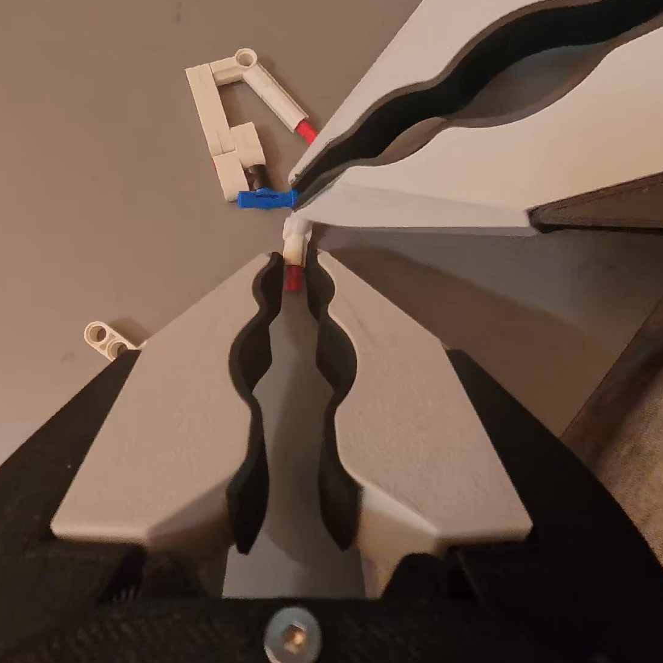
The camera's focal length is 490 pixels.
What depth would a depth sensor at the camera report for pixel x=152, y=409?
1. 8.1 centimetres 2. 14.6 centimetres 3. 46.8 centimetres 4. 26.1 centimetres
1
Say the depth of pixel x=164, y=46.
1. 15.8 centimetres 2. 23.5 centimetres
1
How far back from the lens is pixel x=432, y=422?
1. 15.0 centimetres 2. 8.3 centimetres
2
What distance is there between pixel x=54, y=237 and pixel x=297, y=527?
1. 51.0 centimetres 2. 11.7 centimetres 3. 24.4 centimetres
2
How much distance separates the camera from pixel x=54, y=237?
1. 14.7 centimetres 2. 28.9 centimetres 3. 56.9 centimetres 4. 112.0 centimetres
1
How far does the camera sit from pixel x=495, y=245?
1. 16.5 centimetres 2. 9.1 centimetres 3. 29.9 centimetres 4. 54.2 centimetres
1
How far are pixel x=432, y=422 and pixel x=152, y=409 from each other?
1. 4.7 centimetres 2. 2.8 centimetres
1
